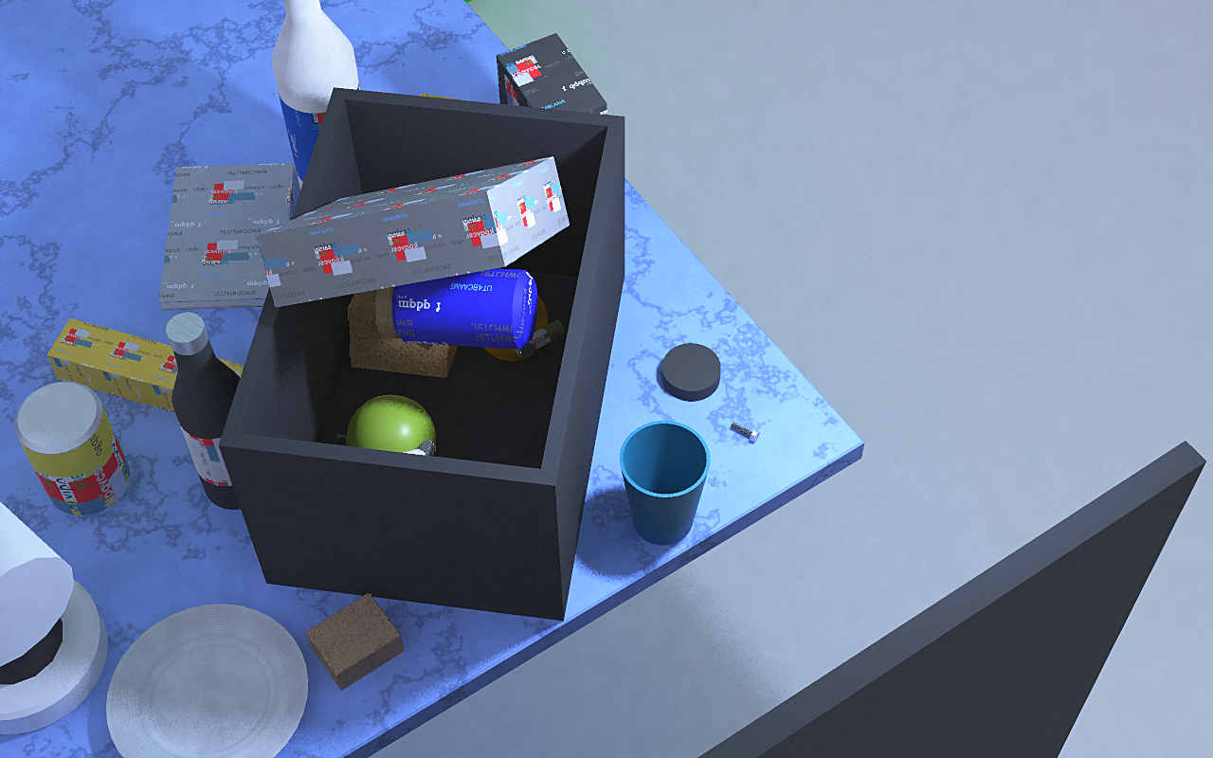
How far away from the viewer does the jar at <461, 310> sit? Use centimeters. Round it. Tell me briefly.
Roughly 144 cm from the viewpoint.
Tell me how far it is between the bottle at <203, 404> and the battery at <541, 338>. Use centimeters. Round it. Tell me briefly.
I'd say 32 cm.
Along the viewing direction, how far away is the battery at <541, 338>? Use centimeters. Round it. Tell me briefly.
The battery at <541, 338> sits about 160 cm away.
